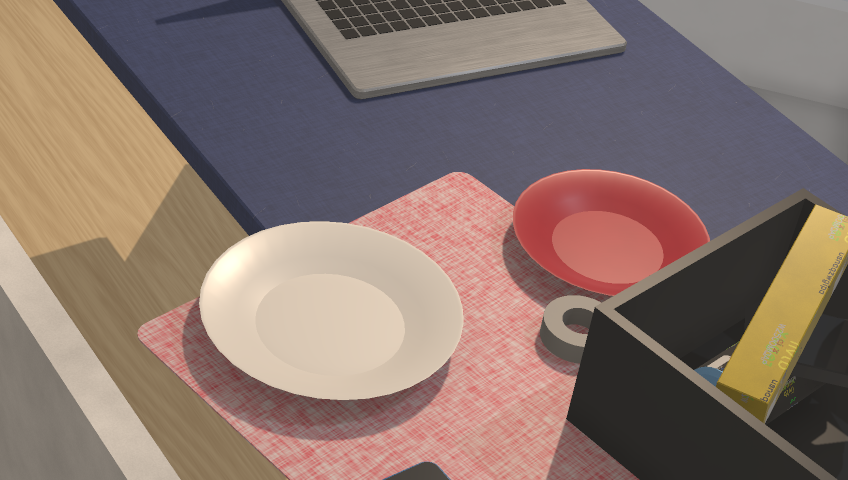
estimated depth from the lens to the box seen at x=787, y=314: 1.21 metres
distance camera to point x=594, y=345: 1.22 metres
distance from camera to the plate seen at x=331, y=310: 1.34 metres
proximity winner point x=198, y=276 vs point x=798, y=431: point x=798, y=431
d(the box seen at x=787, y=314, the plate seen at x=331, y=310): 0.37 metres
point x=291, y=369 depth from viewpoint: 1.28 metres
